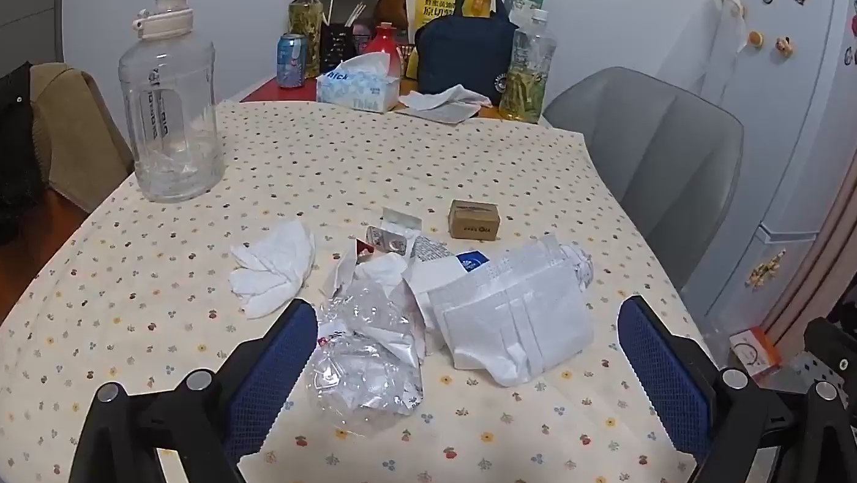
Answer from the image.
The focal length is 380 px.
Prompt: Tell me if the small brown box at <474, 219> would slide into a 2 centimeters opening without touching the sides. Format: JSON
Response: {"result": false}

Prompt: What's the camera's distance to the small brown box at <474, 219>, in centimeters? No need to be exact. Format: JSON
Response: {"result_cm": 37}

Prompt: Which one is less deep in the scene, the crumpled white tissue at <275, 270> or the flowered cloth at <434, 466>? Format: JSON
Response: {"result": "flowered cloth"}

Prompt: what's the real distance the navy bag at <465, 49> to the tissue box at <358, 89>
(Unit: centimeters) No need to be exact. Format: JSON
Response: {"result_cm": 25}

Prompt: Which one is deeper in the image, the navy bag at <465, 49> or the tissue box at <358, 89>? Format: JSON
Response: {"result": "navy bag"}

